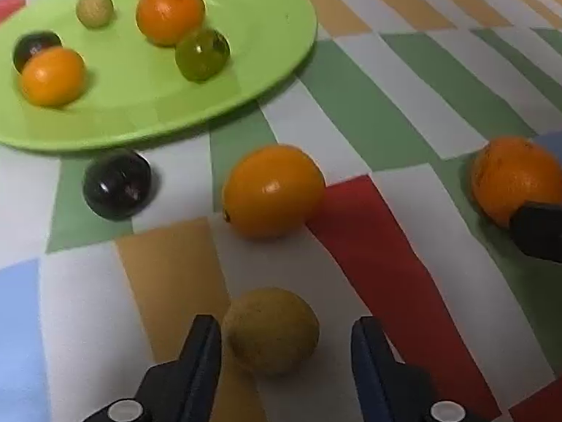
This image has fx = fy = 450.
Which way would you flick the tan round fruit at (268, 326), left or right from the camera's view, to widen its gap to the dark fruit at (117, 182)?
right
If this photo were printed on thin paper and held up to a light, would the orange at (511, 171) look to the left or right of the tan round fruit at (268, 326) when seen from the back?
left
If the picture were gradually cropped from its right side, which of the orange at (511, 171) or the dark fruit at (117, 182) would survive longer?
the dark fruit
